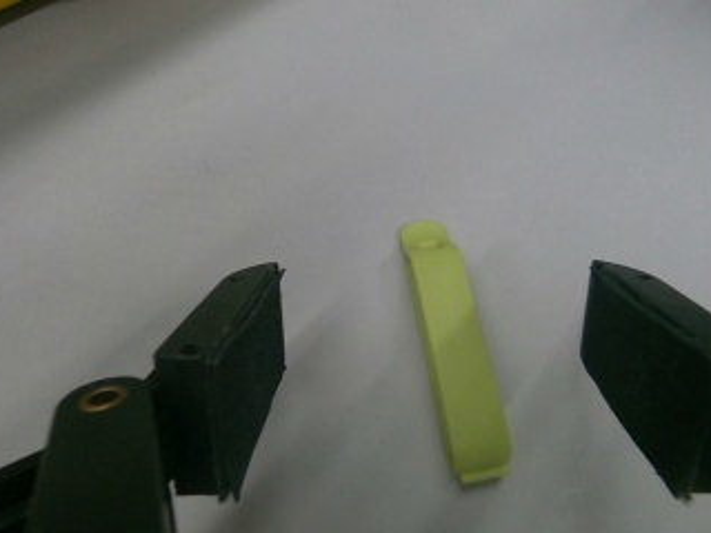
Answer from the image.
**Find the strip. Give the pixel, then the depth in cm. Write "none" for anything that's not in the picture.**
454,352, 10.7 cm

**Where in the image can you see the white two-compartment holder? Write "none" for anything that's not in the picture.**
none

